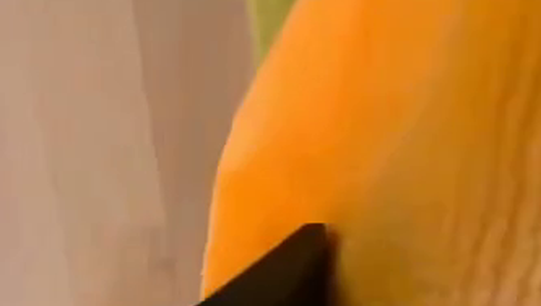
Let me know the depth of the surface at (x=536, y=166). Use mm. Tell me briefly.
Looks like 64 millimeters.

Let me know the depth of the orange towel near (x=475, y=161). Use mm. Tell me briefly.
Looks like 67 millimeters.

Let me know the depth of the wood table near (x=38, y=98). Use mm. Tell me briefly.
Looks like 258 millimeters.

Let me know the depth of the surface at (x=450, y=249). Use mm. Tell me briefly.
Looks like 69 millimeters.

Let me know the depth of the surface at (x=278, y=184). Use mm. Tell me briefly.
Looks like 115 millimeters.

